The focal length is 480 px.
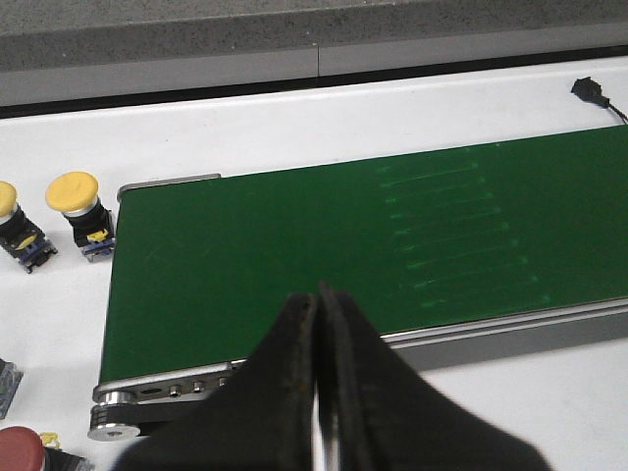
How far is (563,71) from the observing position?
56.3cm

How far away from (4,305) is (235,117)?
0.913 ft

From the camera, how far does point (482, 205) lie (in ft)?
1.173

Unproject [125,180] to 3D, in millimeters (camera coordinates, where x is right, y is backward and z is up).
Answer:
(-185, -472, 33)

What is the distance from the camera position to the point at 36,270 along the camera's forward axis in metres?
0.410

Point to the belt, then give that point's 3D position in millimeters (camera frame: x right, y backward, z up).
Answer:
(294, 245), at (-14, -339, -23)

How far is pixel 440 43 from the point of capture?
1.764 ft

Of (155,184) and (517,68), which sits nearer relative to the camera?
(155,184)

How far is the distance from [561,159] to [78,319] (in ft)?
1.316

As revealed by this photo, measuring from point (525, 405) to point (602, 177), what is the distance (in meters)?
0.181

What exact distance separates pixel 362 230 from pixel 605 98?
1.163 feet

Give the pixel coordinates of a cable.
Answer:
[588, 88]

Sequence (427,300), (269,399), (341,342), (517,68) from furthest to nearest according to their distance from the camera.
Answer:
(517,68) → (427,300) → (341,342) → (269,399)

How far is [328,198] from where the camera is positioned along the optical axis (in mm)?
364

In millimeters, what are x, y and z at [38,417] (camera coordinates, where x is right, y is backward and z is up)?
(-192, -336, -141)

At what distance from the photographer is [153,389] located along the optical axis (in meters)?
0.285

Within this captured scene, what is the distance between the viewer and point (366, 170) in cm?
38.1

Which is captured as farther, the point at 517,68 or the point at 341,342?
the point at 517,68

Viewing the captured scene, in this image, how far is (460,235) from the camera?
0.342 metres
